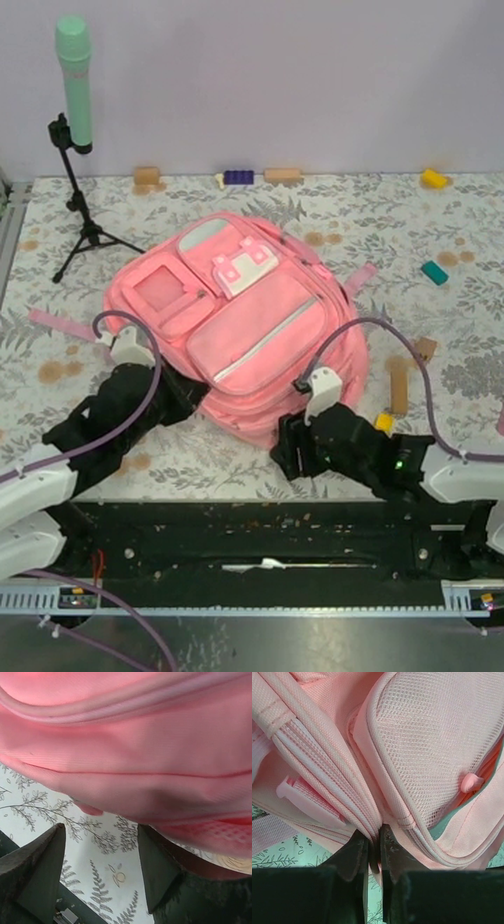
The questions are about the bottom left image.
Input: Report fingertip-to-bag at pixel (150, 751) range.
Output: about 7.2 cm
